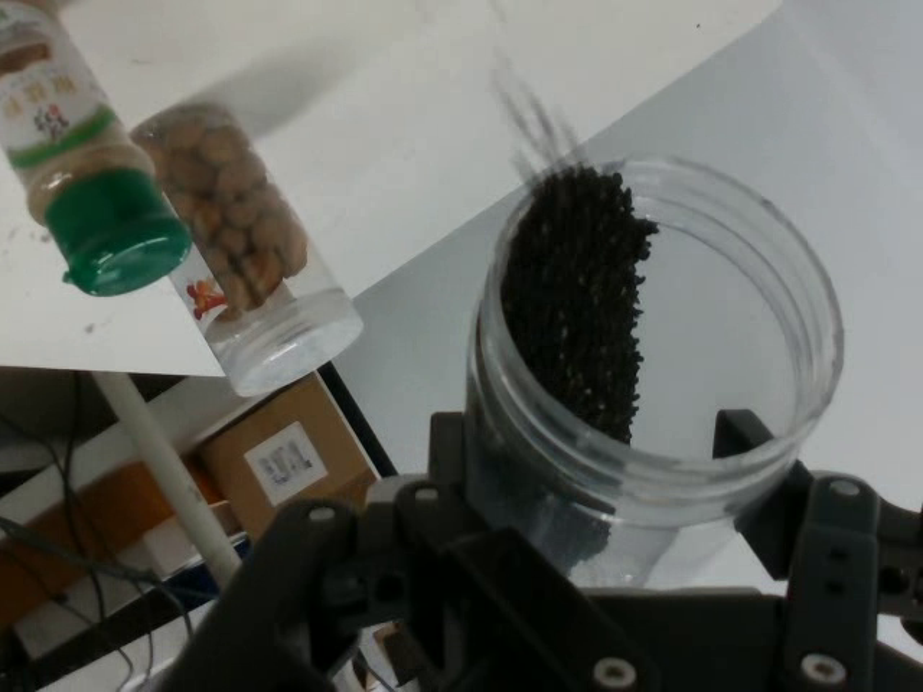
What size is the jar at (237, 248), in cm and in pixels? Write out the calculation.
True size ≈ 13.0 cm
Endpoints: (159, 113), (308, 372)
Size in pixels = √((308 − 159)² + (372 − 113)²) = 299 px
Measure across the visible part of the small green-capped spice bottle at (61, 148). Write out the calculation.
True size ≈ 3.2 cm
Endpoints: (17, 173), (117, 119)
Size in pixels = √((117 − 17)² + (173 − 119)²) = 114 px
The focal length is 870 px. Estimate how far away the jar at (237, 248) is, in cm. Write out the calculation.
Depth = focal length × true size ÷ size in pixels = 870 × 13.0 ÷ 299 = 37.8 cm
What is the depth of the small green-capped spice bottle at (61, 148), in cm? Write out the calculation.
Depth = focal length × true size ÷ size in pixels = 870 × 3.2 ÷ 114 = 24.4 cm
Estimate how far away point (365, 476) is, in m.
1.359
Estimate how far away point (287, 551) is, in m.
0.126
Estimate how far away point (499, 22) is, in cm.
48.1
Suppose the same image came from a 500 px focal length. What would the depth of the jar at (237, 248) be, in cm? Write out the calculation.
Depth = focal length × true size ÷ size in pixels = 500 × 13.0 ÷ 299 = 21.7 cm
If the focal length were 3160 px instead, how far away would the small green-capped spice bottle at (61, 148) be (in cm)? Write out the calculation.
Depth = focal length × true size ÷ size in pixels = 3160 × 3.2 ÷ 114 = 88.7 cm
